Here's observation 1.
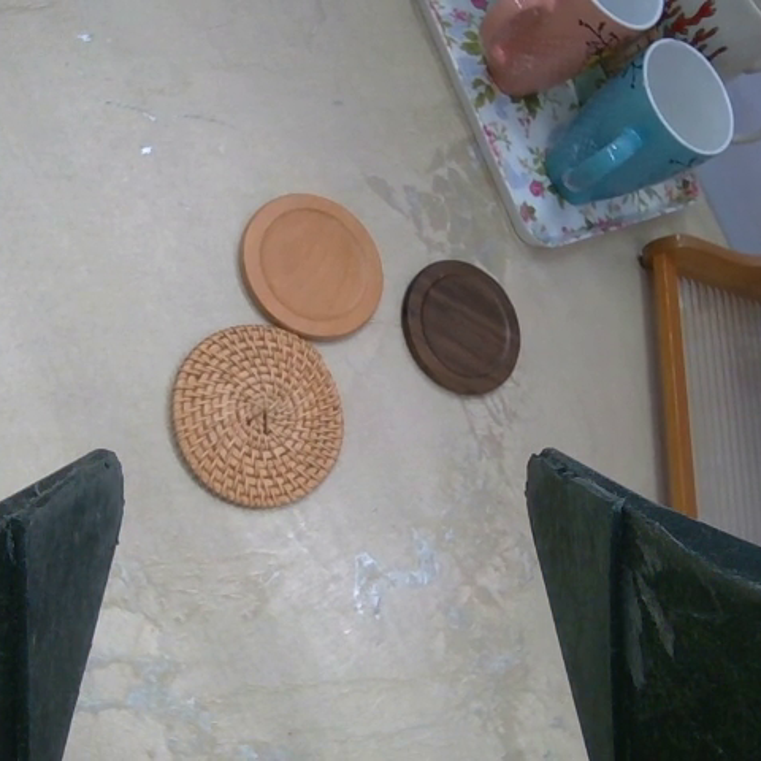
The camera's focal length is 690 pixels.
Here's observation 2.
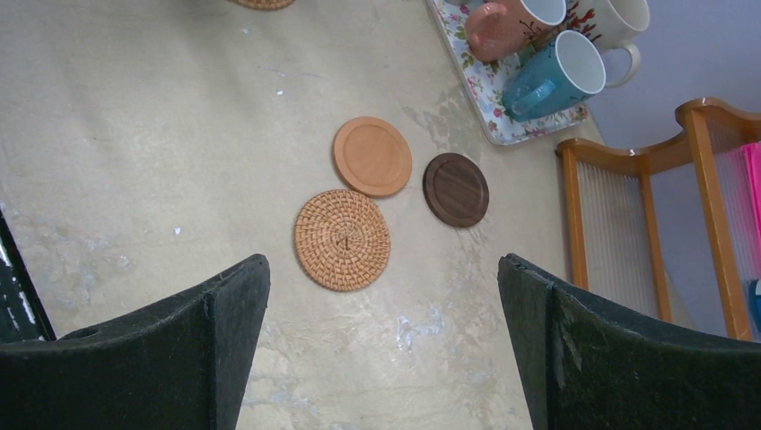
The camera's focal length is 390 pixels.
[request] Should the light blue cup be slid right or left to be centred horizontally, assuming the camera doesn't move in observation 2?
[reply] left
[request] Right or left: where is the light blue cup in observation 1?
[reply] right
